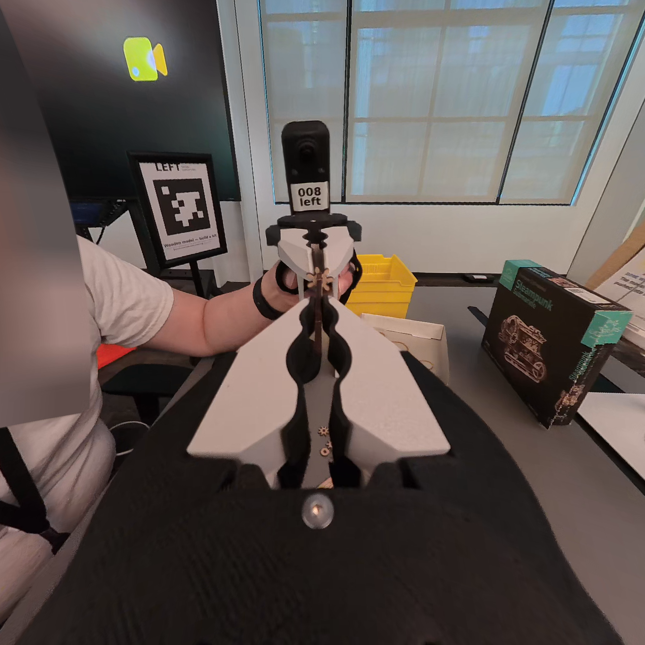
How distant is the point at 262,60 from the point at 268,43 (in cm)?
16.3

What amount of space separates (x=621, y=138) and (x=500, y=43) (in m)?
1.391

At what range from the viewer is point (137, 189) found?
28.47 inches

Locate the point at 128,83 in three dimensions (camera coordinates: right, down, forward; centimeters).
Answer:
(-85.0, -104.8, 118.6)

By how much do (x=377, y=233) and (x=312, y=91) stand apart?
1.379 meters

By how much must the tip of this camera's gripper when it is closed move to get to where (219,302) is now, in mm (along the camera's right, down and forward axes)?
(-167, -20, 290)

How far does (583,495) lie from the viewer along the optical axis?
0.286 m

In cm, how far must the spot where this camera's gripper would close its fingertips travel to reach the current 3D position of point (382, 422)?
9.3

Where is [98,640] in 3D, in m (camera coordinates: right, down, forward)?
(-0.031, 0.044, 0.037)

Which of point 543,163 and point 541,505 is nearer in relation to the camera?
point 541,505

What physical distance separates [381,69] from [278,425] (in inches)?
125.17

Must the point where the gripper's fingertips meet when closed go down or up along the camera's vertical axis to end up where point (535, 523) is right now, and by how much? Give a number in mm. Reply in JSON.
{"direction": "down", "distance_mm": 52}

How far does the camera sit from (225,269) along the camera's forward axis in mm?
2871

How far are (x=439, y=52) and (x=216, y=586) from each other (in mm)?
3329

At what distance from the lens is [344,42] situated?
7.360 ft

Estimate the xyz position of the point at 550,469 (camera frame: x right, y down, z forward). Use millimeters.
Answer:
(262, 169, 311)

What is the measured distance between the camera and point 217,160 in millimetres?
1311

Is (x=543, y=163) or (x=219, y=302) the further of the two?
(x=543, y=163)

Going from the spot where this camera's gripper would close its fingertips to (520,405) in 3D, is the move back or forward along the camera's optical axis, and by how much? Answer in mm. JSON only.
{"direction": "forward", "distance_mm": 244}

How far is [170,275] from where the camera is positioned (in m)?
1.685

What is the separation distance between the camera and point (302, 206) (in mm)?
299

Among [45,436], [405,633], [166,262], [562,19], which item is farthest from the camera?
[562,19]

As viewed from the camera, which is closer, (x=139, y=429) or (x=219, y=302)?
(x=219, y=302)

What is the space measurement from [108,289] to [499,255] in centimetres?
344.1

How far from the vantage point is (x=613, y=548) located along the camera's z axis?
9.67 inches

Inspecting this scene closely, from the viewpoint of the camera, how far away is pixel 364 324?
0.110m

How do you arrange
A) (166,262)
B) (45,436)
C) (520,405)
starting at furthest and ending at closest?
(166,262)
(520,405)
(45,436)
